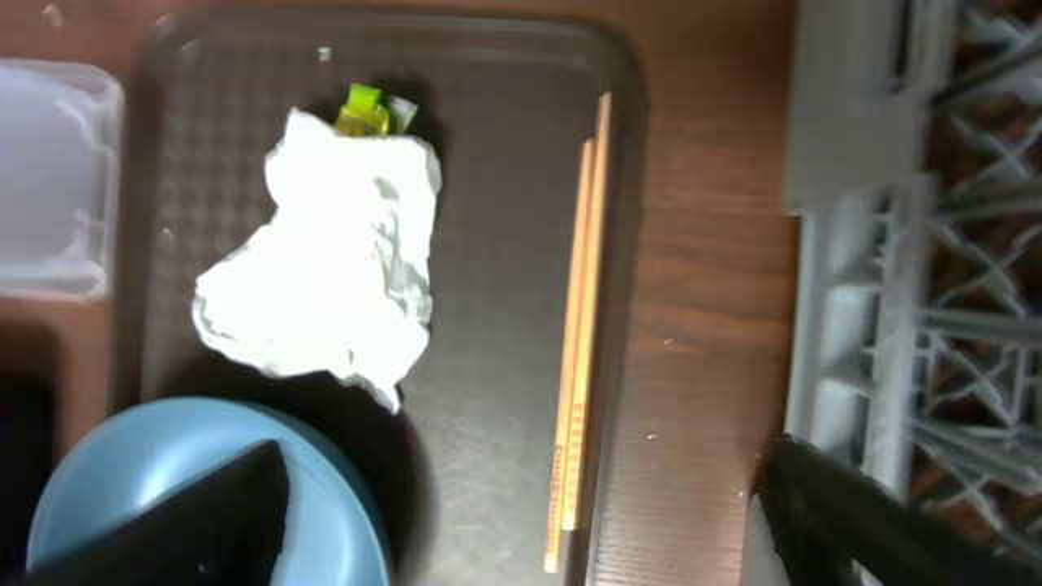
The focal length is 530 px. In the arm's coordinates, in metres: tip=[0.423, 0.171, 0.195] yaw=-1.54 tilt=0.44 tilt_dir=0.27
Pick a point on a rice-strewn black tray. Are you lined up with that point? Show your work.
Rice-strewn black tray: pixel (505, 78)
Going straight down, the gripper lands at: (558, 353)
Offset right in the picture ~ -0.031 m
Offset up in the picture ~ 0.154 m
Picture right, in the arm's axes = (cos(yaw), sin(yaw)) = (cos(-1.54), sin(-1.54)) = (0.031, -1.000)
Picture up, in the arm's axes = (-sin(yaw), cos(yaw)) = (1.000, 0.031)
Move = offset right * picture right + offset up * picture up = -0.031 * (0.031, -1.000) + 0.154 * (1.000, 0.031) = (0.153, 0.036) m
Goal = tip + move = (0.423, 0.171) + (0.153, 0.036) = (0.576, 0.207) m
Length of the move = sqrt(0.153**2 + 0.036**2) = 0.157 m
Lined up (within 0.02 m)? 0.157 >= 0.02, so no
